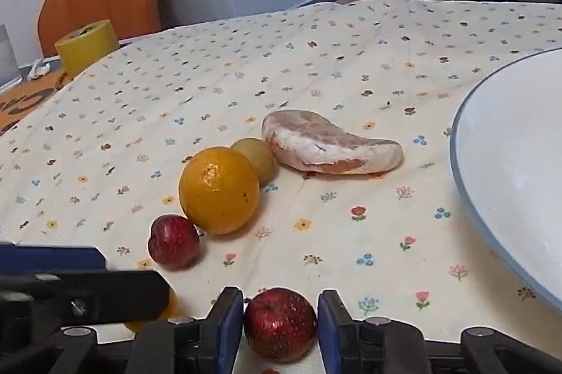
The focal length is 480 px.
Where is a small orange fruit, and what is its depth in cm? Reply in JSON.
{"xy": [220, 190], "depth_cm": 20.7}
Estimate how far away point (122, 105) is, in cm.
41.0
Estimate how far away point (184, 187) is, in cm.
21.5
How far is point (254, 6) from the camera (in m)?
1.036
